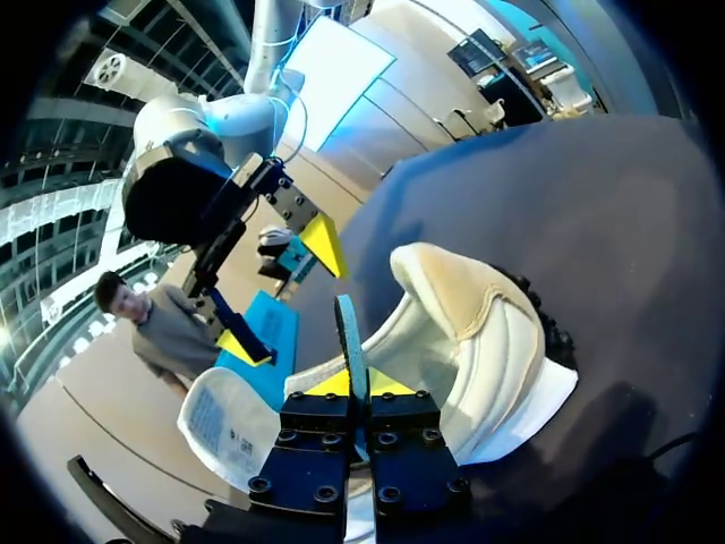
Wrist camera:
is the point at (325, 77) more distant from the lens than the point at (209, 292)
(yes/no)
Yes.
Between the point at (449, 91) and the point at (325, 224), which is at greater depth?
The point at (449, 91).
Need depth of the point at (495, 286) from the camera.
0.082 meters.
